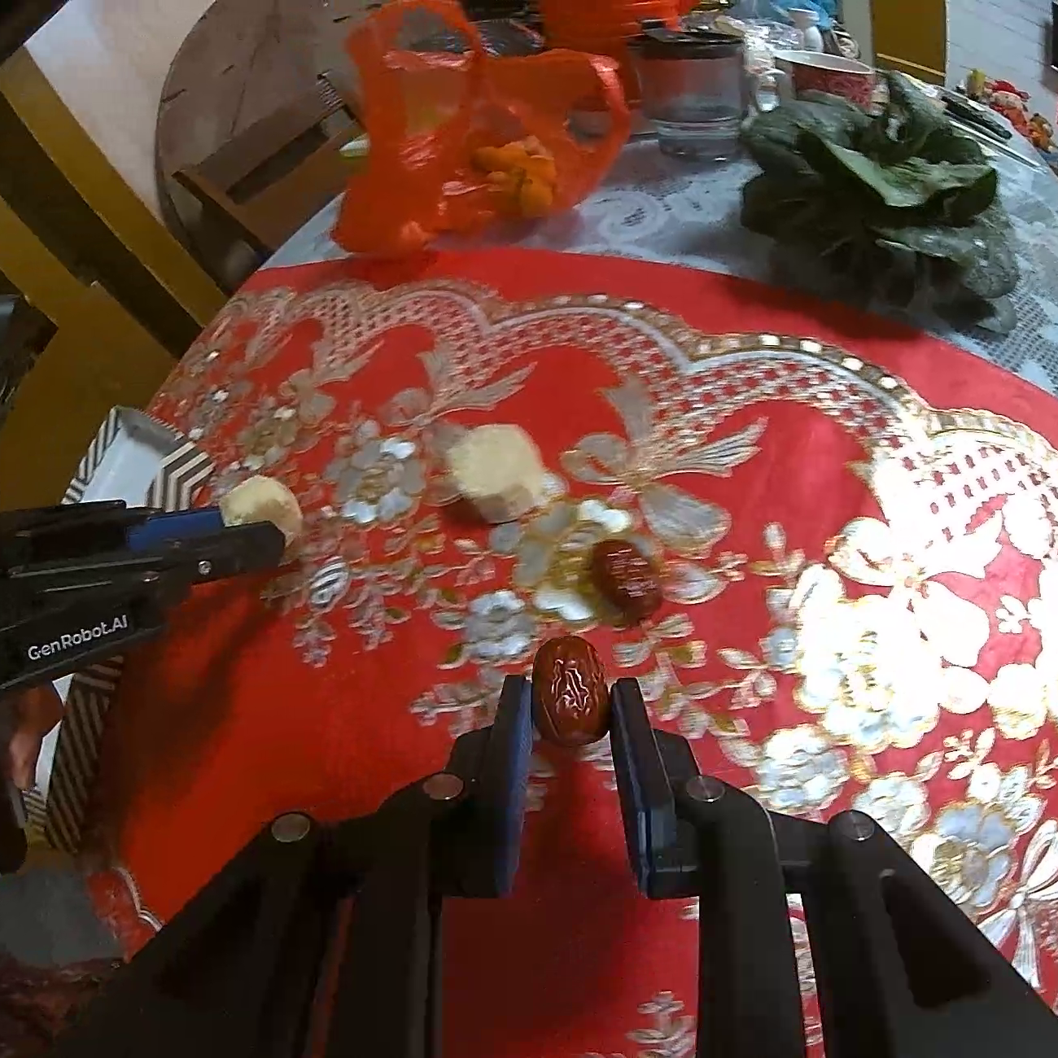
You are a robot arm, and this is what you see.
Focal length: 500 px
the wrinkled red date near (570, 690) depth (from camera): 11.2 centimeters
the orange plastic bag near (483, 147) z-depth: 31.4 centimeters
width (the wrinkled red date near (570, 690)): 1.8 centimeters
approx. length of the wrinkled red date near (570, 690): 2.7 centimeters
